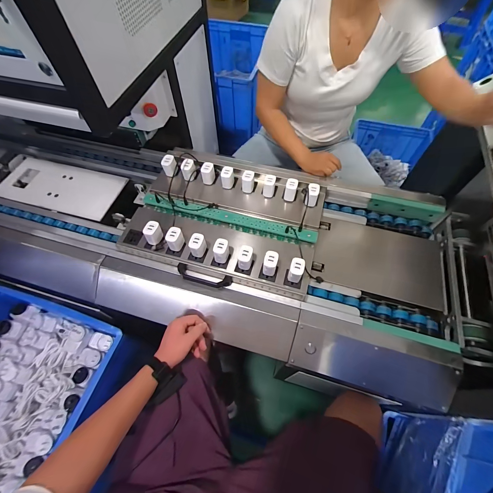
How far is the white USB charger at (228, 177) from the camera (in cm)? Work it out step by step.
Edge pixels: (226, 166), (228, 189)
Actual span ≈ 6.7 cm
Apparent span = √((228 - 226)² + (189 - 166)²) = 23 px
Focal length ≈ 260 px
Depth = focal length × actual span / apparent span = 260 × 6.7 / 23 = 75.7 cm
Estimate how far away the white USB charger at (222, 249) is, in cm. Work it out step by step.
Edge pixels: (219, 238), (222, 264)
Actual span ≈ 6.2 cm
Apparent span = √((222 - 219)² + (264 - 238)²) = 26 px
Depth = focal length × actual span / apparent span = 260 × 6.2 / 26 = 62.0 cm
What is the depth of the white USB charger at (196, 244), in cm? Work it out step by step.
Edge pixels: (197, 233), (197, 258)
Actual span ≈ 6.1 cm
Apparent span = 258 - 233 = 25 px
Depth = focal length × actual span / apparent span = 260 × 6.1 / 25 = 63.4 cm
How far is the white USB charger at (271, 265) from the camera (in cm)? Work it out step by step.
Edge pixels: (272, 250), (267, 276)
Actual span ≈ 6.1 cm
Apparent span = √((272 - 267)² + (276 - 250)²) = 26 px
Depth = focal length × actual span / apparent span = 260 × 6.1 / 26 = 61.0 cm
